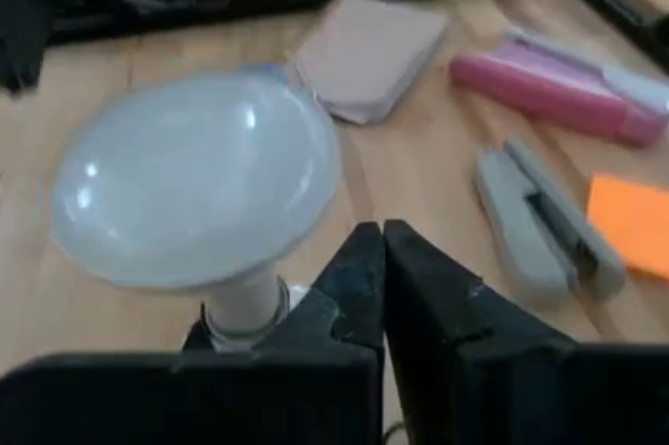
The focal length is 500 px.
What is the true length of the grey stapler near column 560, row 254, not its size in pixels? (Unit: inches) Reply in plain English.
I'd say 3.9 inches.
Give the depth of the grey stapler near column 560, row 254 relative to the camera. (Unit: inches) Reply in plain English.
11.5 inches from the camera.
